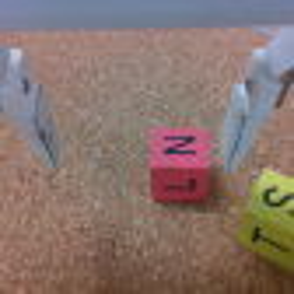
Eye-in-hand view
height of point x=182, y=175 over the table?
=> 2.7 cm
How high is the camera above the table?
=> 19.9 cm
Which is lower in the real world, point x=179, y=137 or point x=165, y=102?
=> point x=165, y=102
